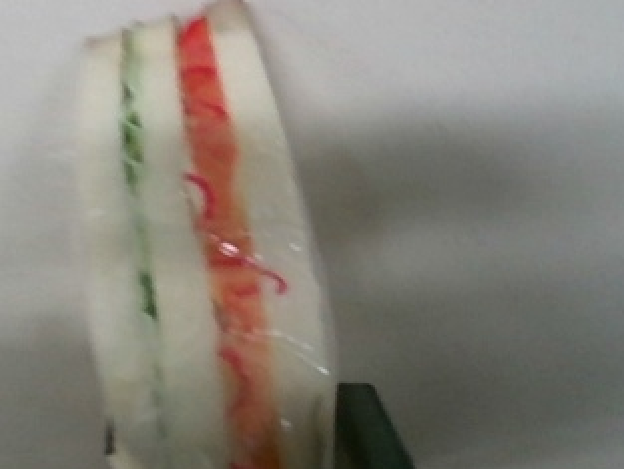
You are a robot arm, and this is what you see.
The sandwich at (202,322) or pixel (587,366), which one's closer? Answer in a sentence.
Pixel (587,366) and the sandwich at (202,322) differ in depth, and the closer of them is the sandwich at (202,322).

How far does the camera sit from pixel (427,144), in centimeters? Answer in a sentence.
Seen from the camera, pixel (427,144) lies at a depth of 23.0 centimeters.

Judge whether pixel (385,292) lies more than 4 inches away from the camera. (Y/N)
Y

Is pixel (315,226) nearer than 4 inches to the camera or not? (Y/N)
N

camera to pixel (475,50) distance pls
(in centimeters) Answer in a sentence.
The estimated depth of pixel (475,50) from the camera is 22.5 centimeters.

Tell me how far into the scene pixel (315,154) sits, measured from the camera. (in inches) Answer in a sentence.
In this image, the depth of pixel (315,154) is roughly 8.9 inches.

